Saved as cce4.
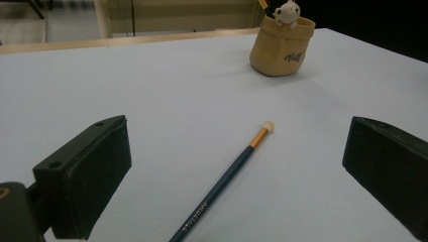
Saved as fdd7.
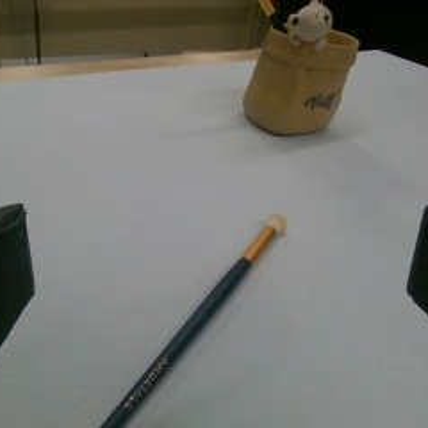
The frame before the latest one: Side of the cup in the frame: right.
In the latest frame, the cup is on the right.
